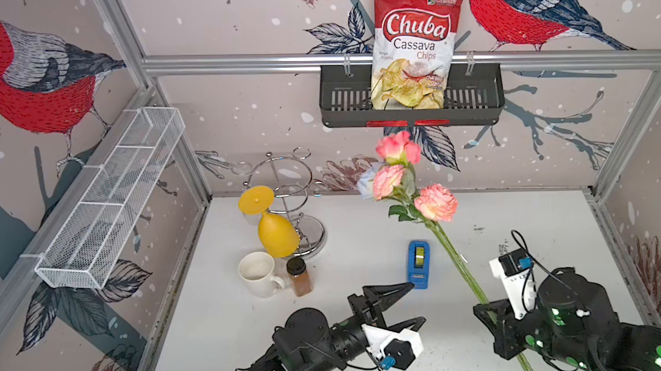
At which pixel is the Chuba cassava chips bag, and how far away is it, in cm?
(412, 55), 86.3 cm
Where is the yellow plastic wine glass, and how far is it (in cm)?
(277, 236), 92.1 cm
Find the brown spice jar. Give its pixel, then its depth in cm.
(296, 266), 94.8 cm
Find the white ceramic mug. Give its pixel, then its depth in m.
(256, 269), 0.991 m
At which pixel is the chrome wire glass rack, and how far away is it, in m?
(288, 173), 1.225 m
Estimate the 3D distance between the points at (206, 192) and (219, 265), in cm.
29.0
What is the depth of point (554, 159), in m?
1.195
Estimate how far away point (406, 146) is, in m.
0.792
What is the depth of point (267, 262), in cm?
96.8
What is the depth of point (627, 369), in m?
0.453
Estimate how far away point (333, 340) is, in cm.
60.2
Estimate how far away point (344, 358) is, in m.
0.605
